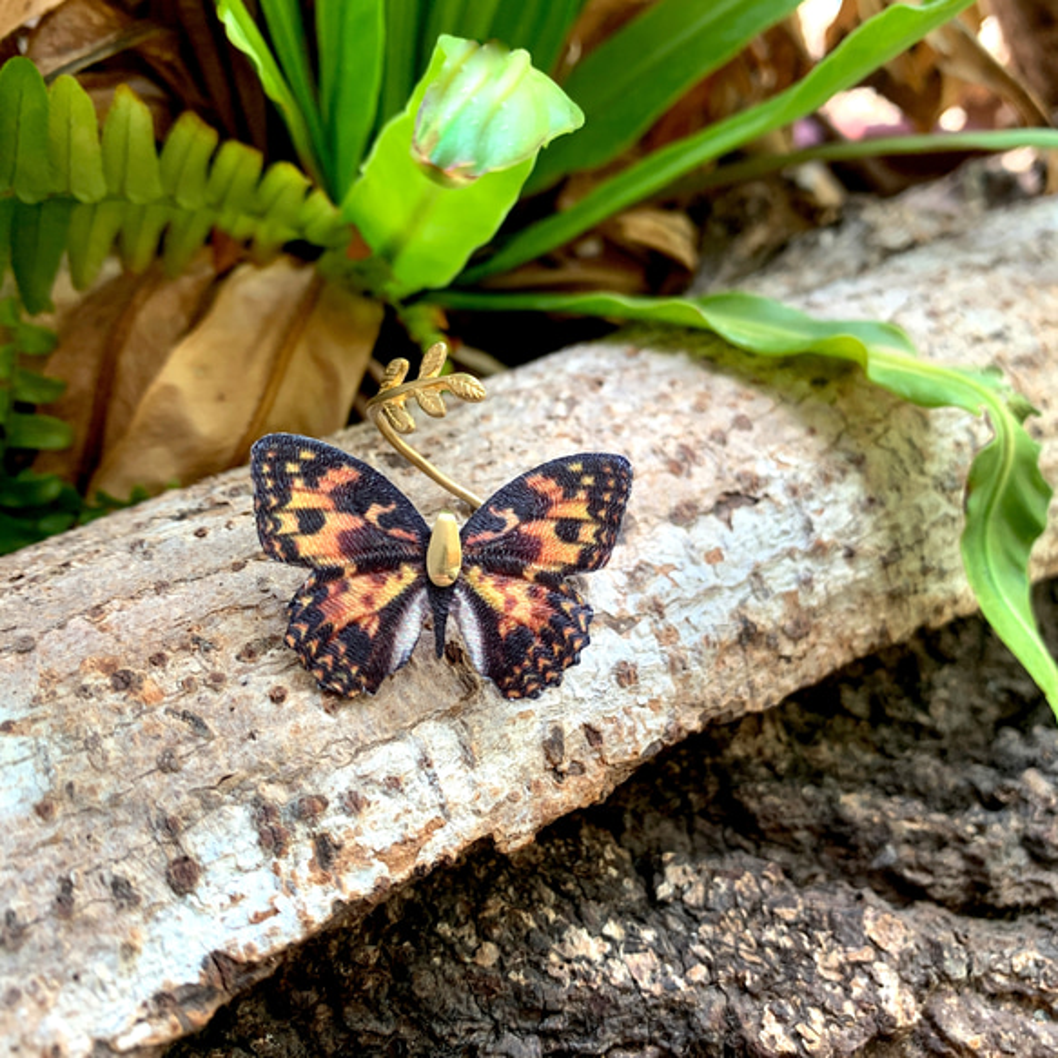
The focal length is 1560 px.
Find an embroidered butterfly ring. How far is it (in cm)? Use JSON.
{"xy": [441, 559], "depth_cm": 15.8}
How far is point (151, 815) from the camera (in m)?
0.15
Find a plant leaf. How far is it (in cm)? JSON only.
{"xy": [425, 205], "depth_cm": 19.3}
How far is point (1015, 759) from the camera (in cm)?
20.1
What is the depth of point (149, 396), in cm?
21.0
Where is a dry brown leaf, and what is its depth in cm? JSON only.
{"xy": [247, 378], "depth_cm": 21.3}
